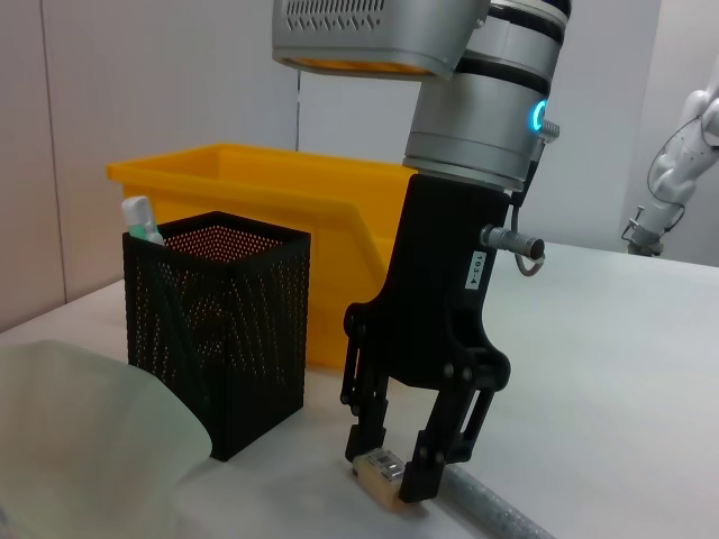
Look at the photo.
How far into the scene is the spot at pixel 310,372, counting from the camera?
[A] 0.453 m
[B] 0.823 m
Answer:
A
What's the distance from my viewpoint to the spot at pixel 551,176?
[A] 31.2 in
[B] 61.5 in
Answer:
A
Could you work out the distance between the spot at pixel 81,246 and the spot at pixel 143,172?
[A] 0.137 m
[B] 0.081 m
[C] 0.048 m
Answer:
A
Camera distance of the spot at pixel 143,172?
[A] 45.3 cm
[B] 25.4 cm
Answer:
A
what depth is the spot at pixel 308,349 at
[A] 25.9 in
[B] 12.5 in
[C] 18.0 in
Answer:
C
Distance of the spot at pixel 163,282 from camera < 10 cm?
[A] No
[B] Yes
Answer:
A
